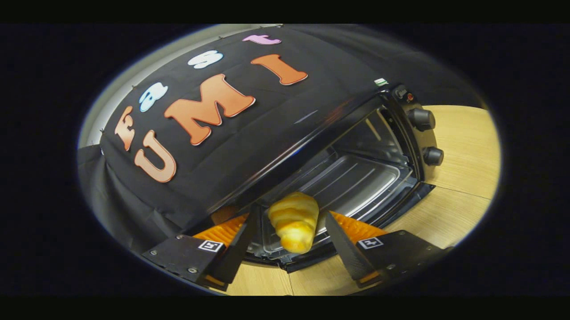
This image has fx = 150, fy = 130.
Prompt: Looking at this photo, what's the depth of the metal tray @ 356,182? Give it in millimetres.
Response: Looks like 215 mm.

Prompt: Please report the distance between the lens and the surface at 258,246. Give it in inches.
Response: About 7.7 in.

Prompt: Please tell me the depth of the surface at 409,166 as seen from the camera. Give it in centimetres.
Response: Maybe 15.6 cm.

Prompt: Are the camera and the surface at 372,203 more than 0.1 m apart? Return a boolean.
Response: true

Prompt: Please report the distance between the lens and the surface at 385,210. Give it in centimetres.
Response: Roughly 16.4 cm.

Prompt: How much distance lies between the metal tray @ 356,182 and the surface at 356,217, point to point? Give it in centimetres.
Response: ~6.9 cm

